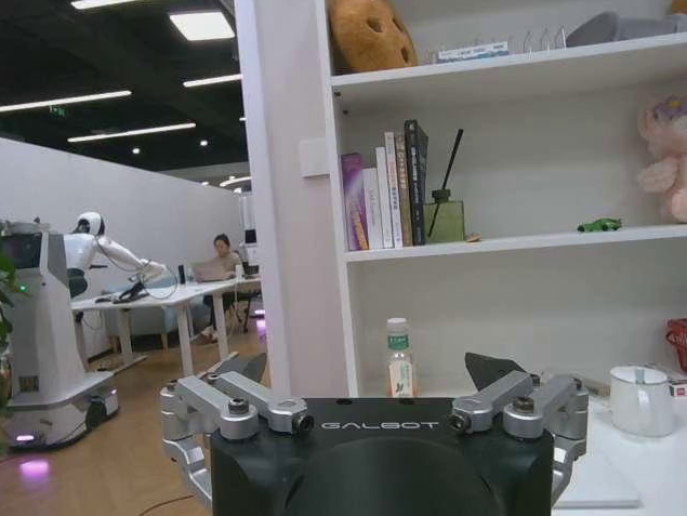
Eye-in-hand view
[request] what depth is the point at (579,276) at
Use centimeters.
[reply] Looks like 102.9 cm.
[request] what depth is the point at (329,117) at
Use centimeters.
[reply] Looks like 83.6 cm.
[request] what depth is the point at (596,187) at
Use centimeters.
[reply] Looks like 101.0 cm.
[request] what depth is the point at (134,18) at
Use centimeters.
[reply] Looks like 500.8 cm.
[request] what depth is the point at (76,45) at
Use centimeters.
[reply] Looks like 482.8 cm.
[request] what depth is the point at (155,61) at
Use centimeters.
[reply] Looks like 570.9 cm.
